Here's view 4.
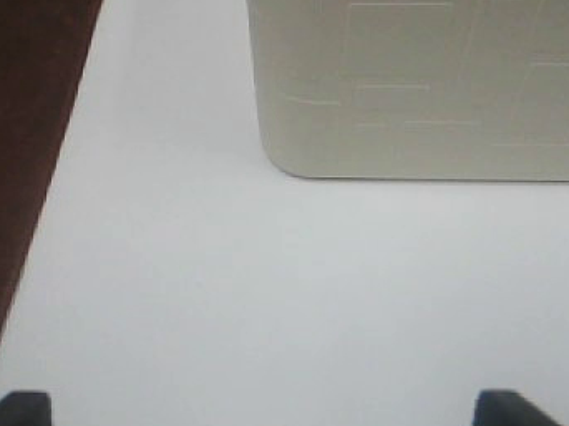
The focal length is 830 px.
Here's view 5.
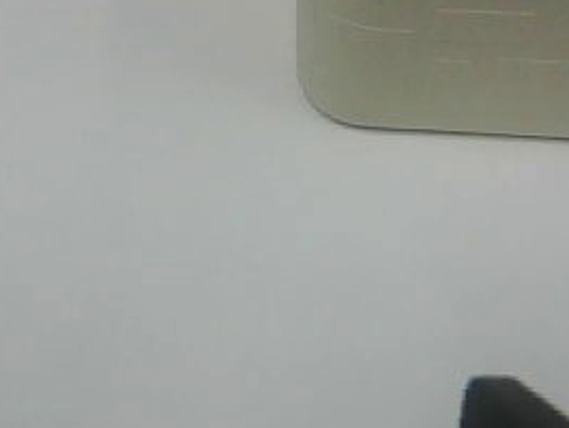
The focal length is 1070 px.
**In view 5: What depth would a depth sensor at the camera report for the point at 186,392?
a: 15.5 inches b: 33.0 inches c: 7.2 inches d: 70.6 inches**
a

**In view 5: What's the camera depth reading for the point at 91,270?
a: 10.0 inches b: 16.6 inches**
b

